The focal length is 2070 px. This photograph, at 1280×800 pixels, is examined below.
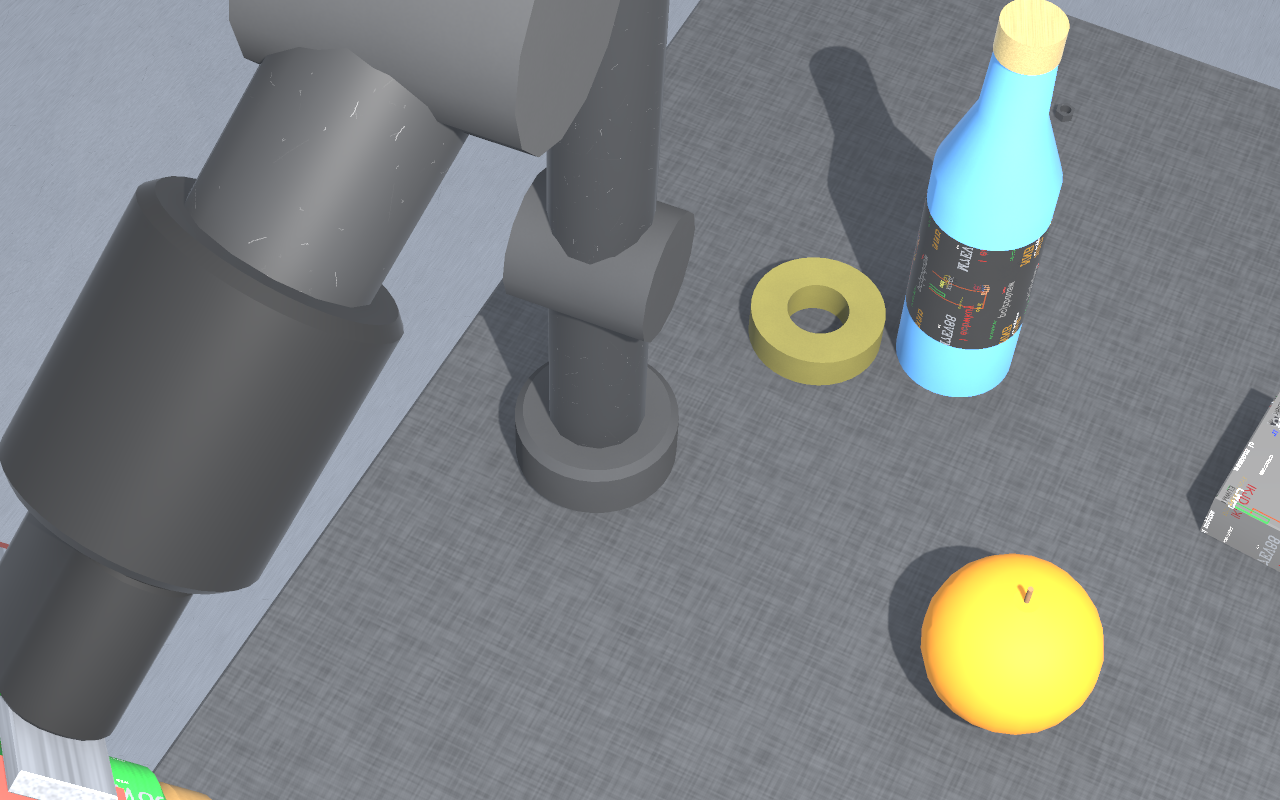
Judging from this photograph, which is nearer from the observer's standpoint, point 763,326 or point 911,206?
point 763,326

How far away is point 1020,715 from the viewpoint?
2.954 feet

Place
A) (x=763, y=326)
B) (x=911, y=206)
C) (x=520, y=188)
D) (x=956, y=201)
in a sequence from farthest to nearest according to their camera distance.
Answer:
(x=520, y=188)
(x=911, y=206)
(x=763, y=326)
(x=956, y=201)

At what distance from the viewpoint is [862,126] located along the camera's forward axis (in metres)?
1.167

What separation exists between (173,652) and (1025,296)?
1.127 metres

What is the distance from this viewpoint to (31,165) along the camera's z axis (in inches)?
88.85

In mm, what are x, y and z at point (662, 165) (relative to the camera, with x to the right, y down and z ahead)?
(12, -130, 1145)

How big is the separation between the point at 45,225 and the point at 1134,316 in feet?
4.712

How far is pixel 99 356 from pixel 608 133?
40.3cm

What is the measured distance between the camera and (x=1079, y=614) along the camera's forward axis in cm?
90.3

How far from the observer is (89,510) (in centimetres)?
44.4

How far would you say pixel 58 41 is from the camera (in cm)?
237.0

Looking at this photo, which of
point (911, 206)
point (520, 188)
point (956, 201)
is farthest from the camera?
point (520, 188)

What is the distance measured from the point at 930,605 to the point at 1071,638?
67 millimetres

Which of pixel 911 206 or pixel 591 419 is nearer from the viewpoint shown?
pixel 591 419

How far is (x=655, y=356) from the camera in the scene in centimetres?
106.7

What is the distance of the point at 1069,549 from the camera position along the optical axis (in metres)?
1.004

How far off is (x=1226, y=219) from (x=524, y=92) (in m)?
0.791

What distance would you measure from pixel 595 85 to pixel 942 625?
0.290 meters

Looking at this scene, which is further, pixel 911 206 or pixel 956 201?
pixel 911 206

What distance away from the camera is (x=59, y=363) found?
0.450 m

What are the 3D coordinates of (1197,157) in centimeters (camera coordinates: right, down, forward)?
(31.2, -13.6, 116.0)

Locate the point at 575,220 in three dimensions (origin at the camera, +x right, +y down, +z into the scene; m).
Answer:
(-0.027, -0.075, 0.862)
